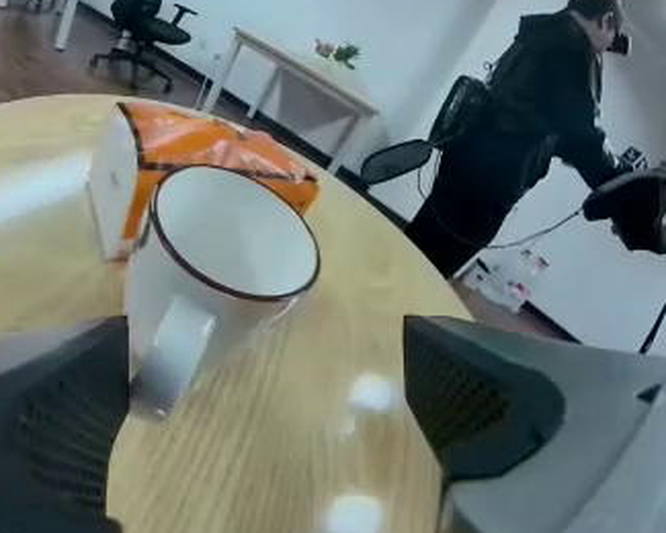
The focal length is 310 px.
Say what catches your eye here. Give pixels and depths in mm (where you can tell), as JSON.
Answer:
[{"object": "mug", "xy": [222, 257]}, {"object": "orange box", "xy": [214, 156], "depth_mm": 165}]

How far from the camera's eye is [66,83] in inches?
47.34

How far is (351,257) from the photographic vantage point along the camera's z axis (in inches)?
13.03

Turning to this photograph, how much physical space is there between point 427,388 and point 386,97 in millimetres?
2622

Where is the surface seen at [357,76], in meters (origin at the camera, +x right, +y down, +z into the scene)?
(0.253, -1.507, 2.212)

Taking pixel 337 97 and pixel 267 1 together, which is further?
pixel 267 1

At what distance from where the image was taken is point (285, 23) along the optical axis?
201.8cm

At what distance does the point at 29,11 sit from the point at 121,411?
12.298 feet

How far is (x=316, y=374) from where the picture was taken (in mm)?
205

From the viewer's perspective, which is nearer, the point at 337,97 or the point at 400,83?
the point at 337,97

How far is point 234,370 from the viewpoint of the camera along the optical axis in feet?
0.56

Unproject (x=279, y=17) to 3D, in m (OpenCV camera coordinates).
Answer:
(-0.381, -2.045, 1.990)

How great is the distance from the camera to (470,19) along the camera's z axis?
6.025 ft

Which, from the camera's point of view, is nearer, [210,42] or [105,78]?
[105,78]

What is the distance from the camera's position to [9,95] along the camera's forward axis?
858 mm

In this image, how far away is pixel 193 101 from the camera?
2.07 m

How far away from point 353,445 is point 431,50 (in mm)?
2643

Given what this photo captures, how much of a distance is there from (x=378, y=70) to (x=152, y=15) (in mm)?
1914
